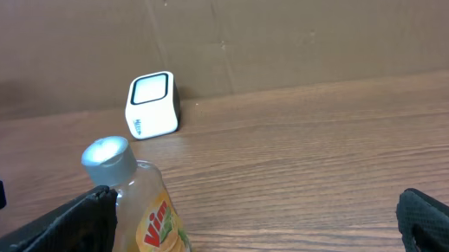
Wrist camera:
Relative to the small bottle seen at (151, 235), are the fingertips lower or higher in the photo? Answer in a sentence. In the photo, the fingertips appear higher than the small bottle seen at (151, 235).
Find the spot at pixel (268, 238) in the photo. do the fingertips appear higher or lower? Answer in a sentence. The fingertips are higher in the photo.
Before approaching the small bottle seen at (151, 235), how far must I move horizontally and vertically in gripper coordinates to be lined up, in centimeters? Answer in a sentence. To line the gripper up with the small bottle seen at (151, 235) in its own frame, it should move 8.5 cm left and 11.1 cm down.
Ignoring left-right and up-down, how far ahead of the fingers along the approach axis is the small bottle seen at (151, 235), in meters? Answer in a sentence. The approach-axis offset between the TCP and the small bottle seen at (151, 235) is 0.076 m.
